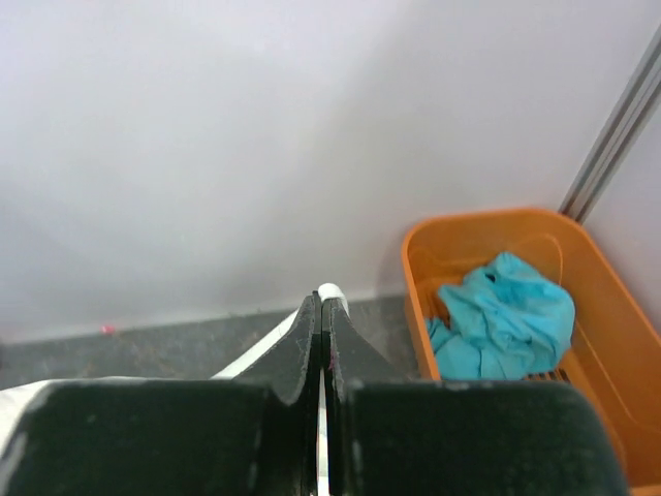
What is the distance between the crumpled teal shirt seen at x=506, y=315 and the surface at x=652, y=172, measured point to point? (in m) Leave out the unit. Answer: 0.251
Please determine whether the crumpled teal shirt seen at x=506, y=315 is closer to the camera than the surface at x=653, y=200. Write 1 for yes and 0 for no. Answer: 0
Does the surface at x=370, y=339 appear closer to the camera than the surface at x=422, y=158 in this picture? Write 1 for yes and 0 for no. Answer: 0
